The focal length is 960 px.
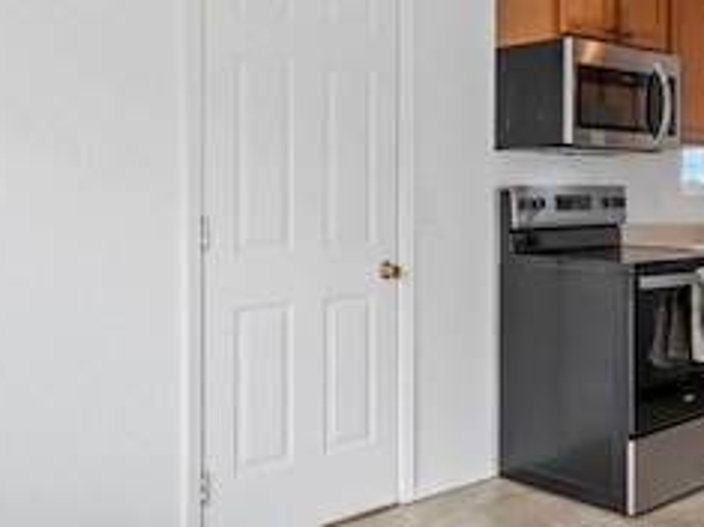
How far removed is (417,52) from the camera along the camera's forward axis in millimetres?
3517

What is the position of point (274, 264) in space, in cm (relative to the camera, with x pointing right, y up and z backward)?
(-25, 0, -320)

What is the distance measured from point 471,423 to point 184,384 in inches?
51.2

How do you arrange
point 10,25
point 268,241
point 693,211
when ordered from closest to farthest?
point 10,25
point 268,241
point 693,211

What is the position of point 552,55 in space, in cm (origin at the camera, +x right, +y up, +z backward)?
(77, 80, -357)

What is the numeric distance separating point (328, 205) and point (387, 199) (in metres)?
0.26

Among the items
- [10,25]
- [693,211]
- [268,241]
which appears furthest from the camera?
[693,211]

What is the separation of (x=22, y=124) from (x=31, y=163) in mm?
107

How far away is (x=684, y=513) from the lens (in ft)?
11.3

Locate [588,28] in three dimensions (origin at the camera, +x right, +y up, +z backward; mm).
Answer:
(940, 933, -3686)

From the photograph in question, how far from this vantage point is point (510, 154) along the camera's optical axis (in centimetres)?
386

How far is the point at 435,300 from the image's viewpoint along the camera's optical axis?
3.66 m

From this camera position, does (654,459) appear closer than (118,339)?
No

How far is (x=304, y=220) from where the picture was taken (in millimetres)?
3260

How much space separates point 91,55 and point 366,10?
3.46ft

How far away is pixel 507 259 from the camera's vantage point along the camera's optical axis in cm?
383

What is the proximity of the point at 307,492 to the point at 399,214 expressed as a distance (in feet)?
3.35

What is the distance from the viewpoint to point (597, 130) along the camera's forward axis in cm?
365

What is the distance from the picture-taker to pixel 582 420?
3.56 m

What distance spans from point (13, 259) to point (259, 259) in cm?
80

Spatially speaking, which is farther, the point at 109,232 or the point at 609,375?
the point at 609,375

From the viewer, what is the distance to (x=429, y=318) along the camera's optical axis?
3649mm

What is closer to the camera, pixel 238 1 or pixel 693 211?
pixel 238 1
